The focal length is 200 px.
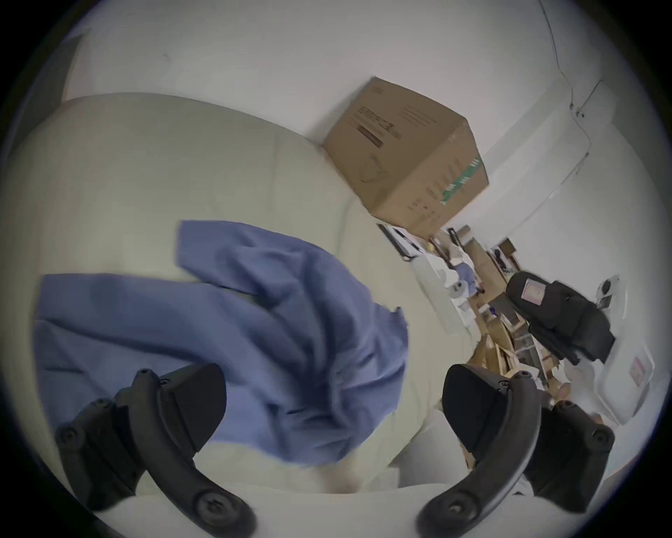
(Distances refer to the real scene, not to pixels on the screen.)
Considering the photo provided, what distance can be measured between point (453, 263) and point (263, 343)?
39.13 inches

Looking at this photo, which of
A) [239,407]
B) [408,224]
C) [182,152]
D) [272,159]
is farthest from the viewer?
[408,224]

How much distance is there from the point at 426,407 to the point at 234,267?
1.385ft

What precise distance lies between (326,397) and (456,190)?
0.91 meters

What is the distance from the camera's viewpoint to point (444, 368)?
1.379 feet

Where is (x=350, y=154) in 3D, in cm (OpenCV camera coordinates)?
(6.2, -52.3, 80.5)

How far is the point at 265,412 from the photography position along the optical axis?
6.25 inches

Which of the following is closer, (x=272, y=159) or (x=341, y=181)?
(x=272, y=159)

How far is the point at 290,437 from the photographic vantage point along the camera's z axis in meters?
0.15

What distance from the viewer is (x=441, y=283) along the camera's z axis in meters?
0.58

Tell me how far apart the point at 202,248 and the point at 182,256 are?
0.03 meters

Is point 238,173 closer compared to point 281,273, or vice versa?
point 281,273

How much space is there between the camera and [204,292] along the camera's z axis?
0.18 m

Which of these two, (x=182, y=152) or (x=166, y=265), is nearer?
(x=166, y=265)

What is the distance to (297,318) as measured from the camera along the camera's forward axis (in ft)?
0.74

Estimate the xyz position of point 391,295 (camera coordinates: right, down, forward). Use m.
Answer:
(0.128, 0.059, 0.450)

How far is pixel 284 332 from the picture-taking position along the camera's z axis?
21.1cm

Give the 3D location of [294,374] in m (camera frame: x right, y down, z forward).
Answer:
(-0.046, 0.116, 0.198)

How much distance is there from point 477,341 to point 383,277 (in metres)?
0.63

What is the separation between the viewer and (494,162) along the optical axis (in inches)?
57.10

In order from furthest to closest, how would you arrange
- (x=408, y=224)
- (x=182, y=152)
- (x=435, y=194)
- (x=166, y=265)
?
(x=408, y=224) > (x=435, y=194) > (x=182, y=152) > (x=166, y=265)

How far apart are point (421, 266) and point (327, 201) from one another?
368 mm

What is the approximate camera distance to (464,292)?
1.690 feet
